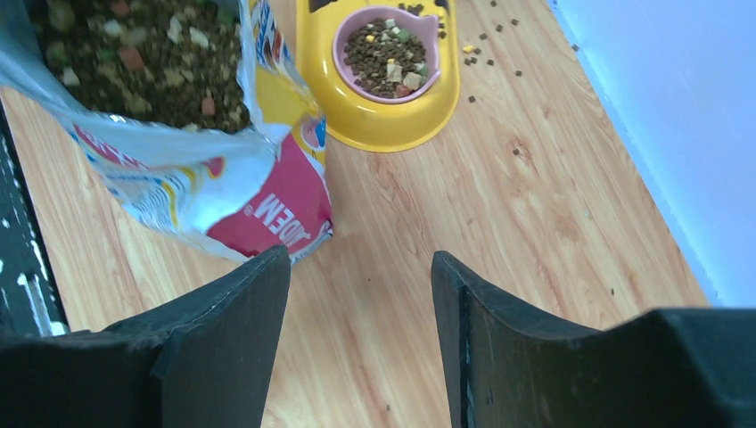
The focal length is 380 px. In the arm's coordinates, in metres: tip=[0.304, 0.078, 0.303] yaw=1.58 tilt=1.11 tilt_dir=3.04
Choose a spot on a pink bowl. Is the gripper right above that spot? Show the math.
Pink bowl: at (421, 26)
Where the gripper would land: (316, 284)
Gap right in the picture ≈ 0.114 m
Gap up in the picture ≈ 0.307 m
Picture right, in the arm's axes = (cos(yaw), sin(yaw)) = (cos(1.58), sin(1.58)) = (-0.009, 1.000)
Picture up, in the arm's axes = (-sin(yaw), cos(yaw)) = (-1.000, -0.009)
Move = gap right × picture right + gap up × picture up = 0.114 × (-0.009, 1.000) + 0.307 × (-1.000, -0.009) = (-0.308, 0.111) m
Target = tip + move = (0.304, 0.078) + (-0.308, 0.111) = (-0.004, 0.189) m
Distance to move = √((-0.308)² + 0.111²) = 0.327 m
Lined up (within 0.02 m)? 0.327 ≥ 0.02, so no
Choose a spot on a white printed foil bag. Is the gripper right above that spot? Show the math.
White printed foil bag: at (226, 191)
Where the gripper would land: (316, 284)
Gap right in the picture ≈ -0.066 m
Gap up in the picture ≈ 0.047 m
Picture right, in the arm's axes = (cos(yaw), sin(yaw)) = (cos(1.58), sin(1.58)) = (-0.009, 1.000)
Picture up, in the arm's axes = (-sin(yaw), cos(yaw)) = (-1.000, -0.009)
Move = gap right × picture right + gap up × picture up = -0.066 × (-0.009, 1.000) + 0.047 × (-1.000, -0.009) = (-0.046, -0.066) m
Target = tip + move = (0.304, 0.078) + (-0.046, -0.066) = (0.258, 0.012) m
Distance to move = √((-0.046)² + (-0.066)²) = 0.080 m
Lined up (within 0.02 m)? 0.080 ≥ 0.02, so no
